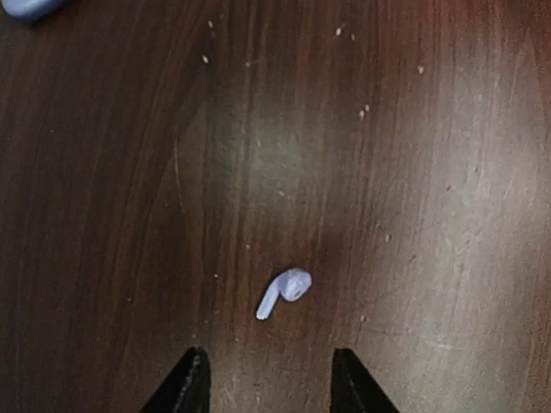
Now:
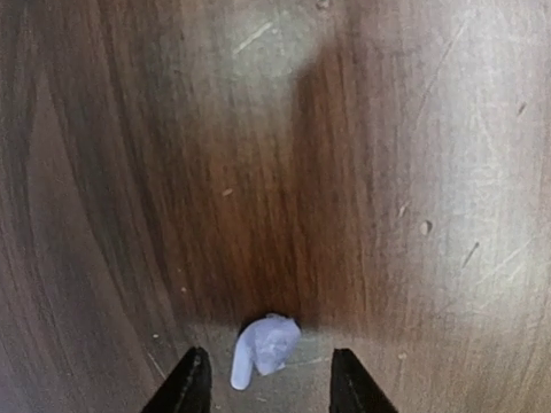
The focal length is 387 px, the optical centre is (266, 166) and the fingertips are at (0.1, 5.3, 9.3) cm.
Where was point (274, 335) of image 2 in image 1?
[297, 278]
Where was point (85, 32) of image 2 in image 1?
[238, 95]
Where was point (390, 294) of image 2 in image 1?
[363, 274]
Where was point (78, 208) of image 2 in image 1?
[199, 185]
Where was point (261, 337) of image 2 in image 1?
[287, 282]
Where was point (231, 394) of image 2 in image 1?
[252, 324]
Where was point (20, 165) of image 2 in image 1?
[166, 151]
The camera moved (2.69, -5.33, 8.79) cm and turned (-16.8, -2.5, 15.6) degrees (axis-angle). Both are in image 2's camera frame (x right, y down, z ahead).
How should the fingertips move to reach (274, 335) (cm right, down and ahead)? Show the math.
In image 1: (297, 278)
Lens distortion: large, but it has little effect on this depth
Without the rotation = (297, 278) rotated by (16.8, 2.5, -15.6) degrees = (326, 149)
Parallax in y = 149 - 335 = -186 px
Pixels from centre = 149 - 166 = -17 px
Depth = (focal length * move down - pixels from centre * move ahead) / parallax = (387 * (-5.33) - (-17) * 8.79) / (-186) = (-2062.71 - (-149.43)) / (-186) = -1913.28 / (-186) = 10.3 cm
Right of the camera: about 0.2 cm
Down from the camera: about 4.8 cm
Offset = (right, down, depth) - fingertips = (0.2, 4.8, 10.3) - (0.1, 5.3, 9.3) = (0.1, -0.5, 1.0) cm
If I closed now, would that point be between the fingertips? maybe
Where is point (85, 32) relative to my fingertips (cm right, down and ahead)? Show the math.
In image 1: (238, 95)
Lens distortion: too large to triangulate
Depth: about 9.7 cm
Right of the camera: about -5.1 cm
Down from the camera: about -3.8 cm
Offset = (right, down, depth) - fingertips = (-5.1, -3.8, 9.7) - (0.1, 5.3, 9.3) = (-5.2, -9.1, 0.4) cm
If I closed now, would that point be between the fingertips? no
